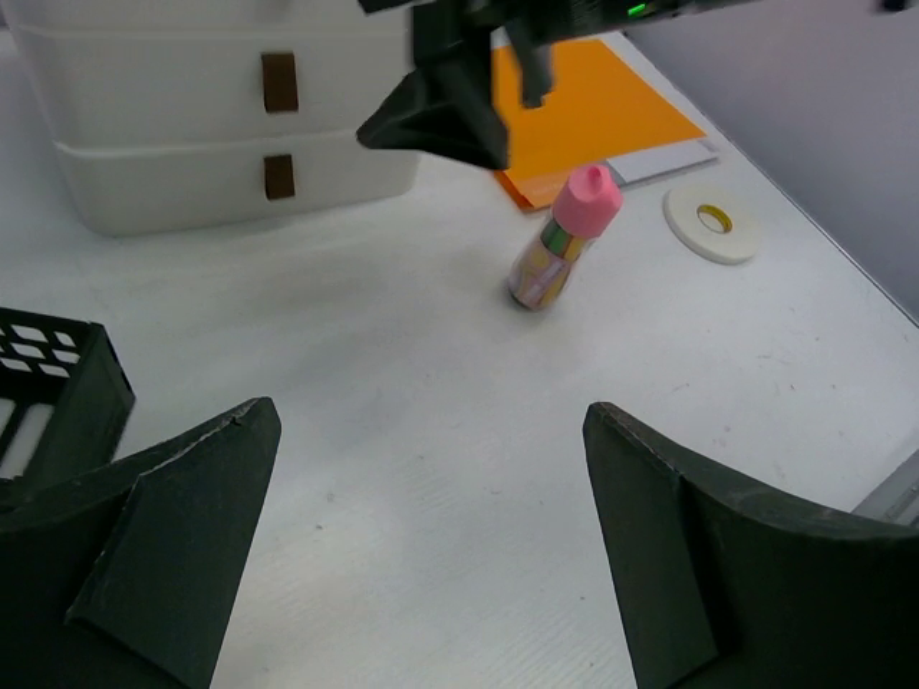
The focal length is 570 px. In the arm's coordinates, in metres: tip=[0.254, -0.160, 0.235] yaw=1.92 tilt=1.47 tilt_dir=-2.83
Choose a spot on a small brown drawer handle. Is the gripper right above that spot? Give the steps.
Small brown drawer handle: at (279, 65)
Where the gripper would land: (330, 582)
Gap right in the image ≈ -0.080 m
Gap up in the image ≈ 0.272 m
Image right, in the arm's axes = (cos(yaw), sin(yaw)) = (cos(1.92), sin(1.92)) = (-0.342, 0.940)
Image up, in the arm's axes = (-sin(yaw), cos(yaw)) = (-0.940, -0.342)
Move = gap right × image right + gap up × image up = -0.080 × (-0.342, 0.940) + 0.272 × (-0.940, -0.342) = (-0.228, -0.168) m
Target = tip + move = (0.254, -0.160) + (-0.228, -0.168) = (0.026, -0.328) m
Length of the move = √((-0.228)² + (-0.168)²) = 0.283 m
Lined up (within 0.02 m)? 0.283 ≥ 0.02, so no
